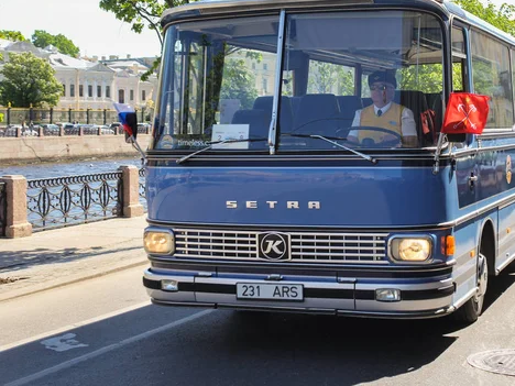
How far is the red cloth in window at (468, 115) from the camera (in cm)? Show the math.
Edge pixels: (444, 113), (488, 113)
True size ≈ 31.0 cm
Size in pixels = 488 - 444 = 44 px
Focal length ≈ 950 px
Depth = focal length * true size / size in pixels = 950 * 31.0 / 44 = 669.3 cm
